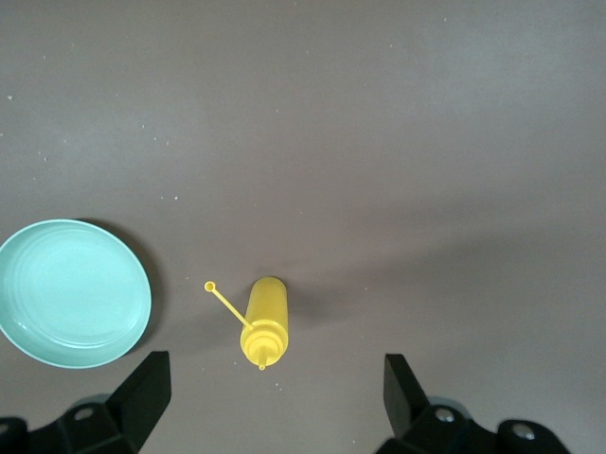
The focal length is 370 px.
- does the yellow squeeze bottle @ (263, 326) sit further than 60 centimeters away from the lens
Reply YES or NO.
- NO
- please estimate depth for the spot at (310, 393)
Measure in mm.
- 532 millimeters
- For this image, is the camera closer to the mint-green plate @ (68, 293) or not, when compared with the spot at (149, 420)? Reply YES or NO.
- NO
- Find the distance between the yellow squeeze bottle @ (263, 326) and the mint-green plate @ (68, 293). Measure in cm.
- 29.8 centimeters
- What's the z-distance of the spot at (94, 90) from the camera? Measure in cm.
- 44.0 centimeters
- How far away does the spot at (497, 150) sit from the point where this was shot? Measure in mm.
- 479 millimeters
